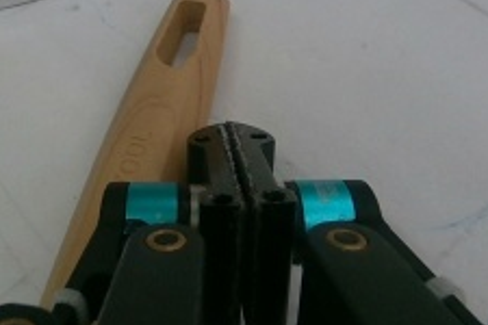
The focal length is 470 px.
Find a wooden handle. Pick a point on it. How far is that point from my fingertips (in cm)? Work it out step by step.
Where the fingertips would meet: pixel (214, 174), depth: about 11.2 cm
Wooden handle: pixel (163, 111), depth: about 9.4 cm
Forward = object depth - fingertip depth = 9.4 - 11.2 = -1.8 cm
Right of the fingertips: about -1.2 cm
Down from the fingertips: about -1.4 cm
Straight-line distance = sqrt(forward^2 + right^2 + down^2) = sqrt((-1.8)^2 + (-1.2)^2 + (-1.4)^2) = 2.6 cm
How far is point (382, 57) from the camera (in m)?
0.118
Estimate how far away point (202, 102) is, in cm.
10.5
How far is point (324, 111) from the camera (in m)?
0.114
